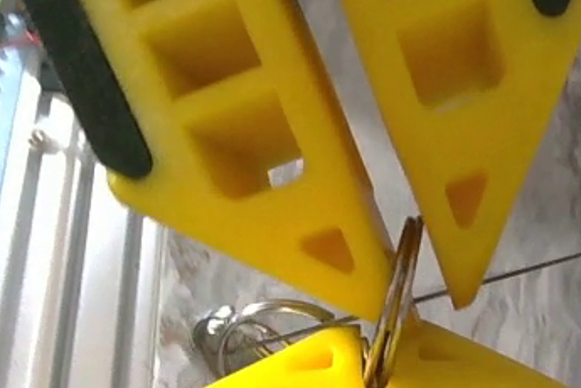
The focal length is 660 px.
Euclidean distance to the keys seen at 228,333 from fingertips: 28.5 cm.
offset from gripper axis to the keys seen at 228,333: Left: 7.5 cm; down: 18.9 cm.
